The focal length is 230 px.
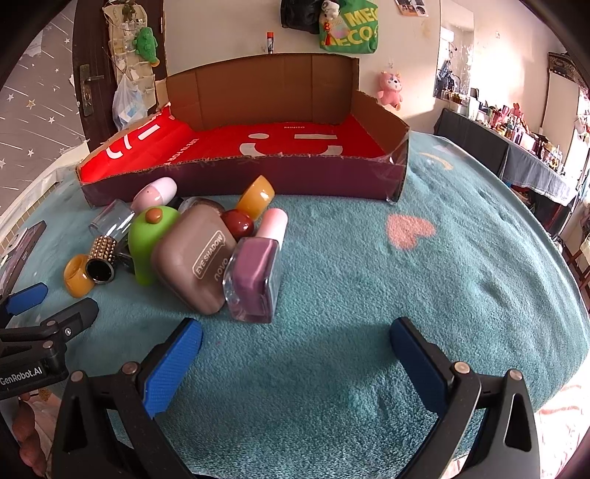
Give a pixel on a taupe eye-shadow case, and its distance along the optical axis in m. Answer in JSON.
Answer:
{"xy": [191, 258], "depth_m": 0.096}

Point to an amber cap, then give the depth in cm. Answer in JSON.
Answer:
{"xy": [256, 197], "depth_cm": 15.2}

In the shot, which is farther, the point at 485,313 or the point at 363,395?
the point at 485,313

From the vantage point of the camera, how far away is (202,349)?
0.100 m

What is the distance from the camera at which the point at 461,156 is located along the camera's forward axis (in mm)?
322

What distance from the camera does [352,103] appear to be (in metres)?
0.317

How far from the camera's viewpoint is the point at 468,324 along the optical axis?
0.340 feet

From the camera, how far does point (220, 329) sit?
109 mm

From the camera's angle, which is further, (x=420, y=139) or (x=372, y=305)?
(x=420, y=139)

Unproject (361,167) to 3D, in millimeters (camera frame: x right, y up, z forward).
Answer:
(51, 68, 161)

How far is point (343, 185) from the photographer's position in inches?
7.12

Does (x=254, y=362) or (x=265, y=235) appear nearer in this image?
(x=254, y=362)

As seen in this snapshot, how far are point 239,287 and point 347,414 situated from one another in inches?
2.91

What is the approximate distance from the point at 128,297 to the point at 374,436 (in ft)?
0.532

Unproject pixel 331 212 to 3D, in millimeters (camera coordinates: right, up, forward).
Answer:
(29, 35, 178)

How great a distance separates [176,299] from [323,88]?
1.269 feet

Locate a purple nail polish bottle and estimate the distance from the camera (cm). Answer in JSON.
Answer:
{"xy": [252, 280], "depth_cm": 9.3}

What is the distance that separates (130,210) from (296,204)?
0.140 meters

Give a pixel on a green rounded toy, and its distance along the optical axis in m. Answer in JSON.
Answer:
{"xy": [147, 239], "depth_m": 0.097}

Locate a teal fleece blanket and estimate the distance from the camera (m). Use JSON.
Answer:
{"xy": [424, 294], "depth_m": 0.121}

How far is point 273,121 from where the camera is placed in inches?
14.28

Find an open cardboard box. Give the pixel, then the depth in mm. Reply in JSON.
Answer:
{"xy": [258, 147], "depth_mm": 272}

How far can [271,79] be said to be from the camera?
0.303m
